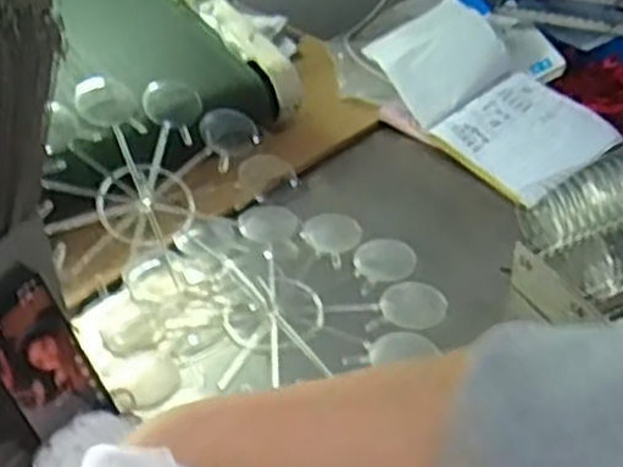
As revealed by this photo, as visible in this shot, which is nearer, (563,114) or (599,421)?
(599,421)

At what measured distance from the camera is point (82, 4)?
1100 millimetres

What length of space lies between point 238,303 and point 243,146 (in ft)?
0.755

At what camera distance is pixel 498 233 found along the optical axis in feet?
3.427

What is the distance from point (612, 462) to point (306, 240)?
0.692 metres

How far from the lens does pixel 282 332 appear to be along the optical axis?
0.835 metres

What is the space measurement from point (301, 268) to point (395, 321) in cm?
12.4

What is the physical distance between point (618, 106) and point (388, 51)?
296mm

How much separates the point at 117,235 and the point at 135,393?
6.69 inches

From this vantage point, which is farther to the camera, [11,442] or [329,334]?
[329,334]

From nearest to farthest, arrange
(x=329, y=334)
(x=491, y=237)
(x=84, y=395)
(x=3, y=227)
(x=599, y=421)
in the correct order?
(x=599, y=421) → (x=3, y=227) → (x=84, y=395) → (x=329, y=334) → (x=491, y=237)

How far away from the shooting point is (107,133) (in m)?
0.927

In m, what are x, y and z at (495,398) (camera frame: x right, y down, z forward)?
(0.057, 0.051, 0.265)

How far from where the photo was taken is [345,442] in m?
0.266

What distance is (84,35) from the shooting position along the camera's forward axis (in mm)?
1081

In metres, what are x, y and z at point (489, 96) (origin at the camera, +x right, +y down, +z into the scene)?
(0.218, -0.167, 1.051)

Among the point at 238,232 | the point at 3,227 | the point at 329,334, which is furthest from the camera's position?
the point at 238,232

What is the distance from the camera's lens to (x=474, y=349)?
276 mm

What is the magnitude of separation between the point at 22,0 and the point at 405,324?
0.456 m

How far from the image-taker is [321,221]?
37.33 inches

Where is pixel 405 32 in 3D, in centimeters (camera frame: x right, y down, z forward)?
(12.4, -26.6, 113.7)

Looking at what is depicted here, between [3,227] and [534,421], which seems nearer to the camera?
[534,421]

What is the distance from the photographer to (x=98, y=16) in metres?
1.094
